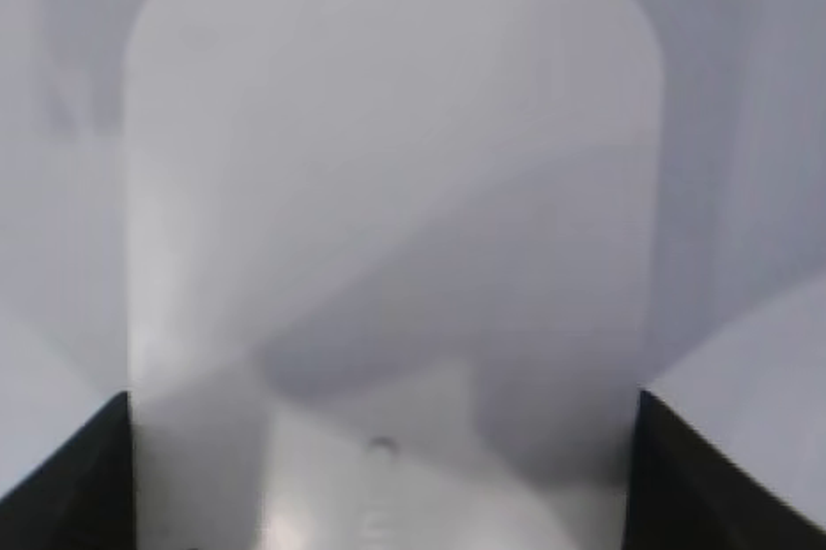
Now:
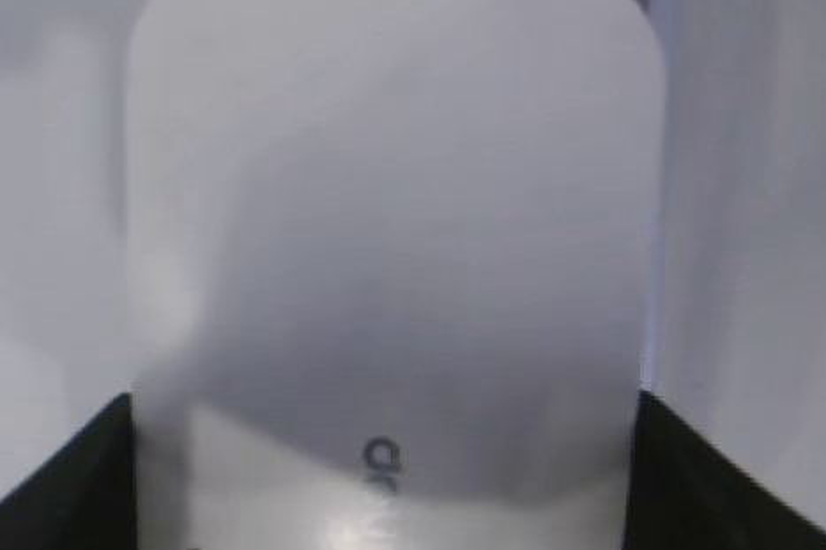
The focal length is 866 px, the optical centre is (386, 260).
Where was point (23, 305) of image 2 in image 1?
out of view
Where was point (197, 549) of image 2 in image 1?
moved
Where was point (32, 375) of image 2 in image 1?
out of view
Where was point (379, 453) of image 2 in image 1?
moved
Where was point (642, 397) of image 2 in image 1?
on the gripper
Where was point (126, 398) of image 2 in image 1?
on the gripper
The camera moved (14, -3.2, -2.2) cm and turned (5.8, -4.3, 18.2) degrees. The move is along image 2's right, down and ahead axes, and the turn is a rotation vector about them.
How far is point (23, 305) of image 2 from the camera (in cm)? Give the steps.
In image 1: out of view, so can't triangulate
Depth ~ 14.3 cm
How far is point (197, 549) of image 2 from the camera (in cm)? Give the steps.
In image 1: it moved, so can't triangulate
Depth ~ 10.8 cm
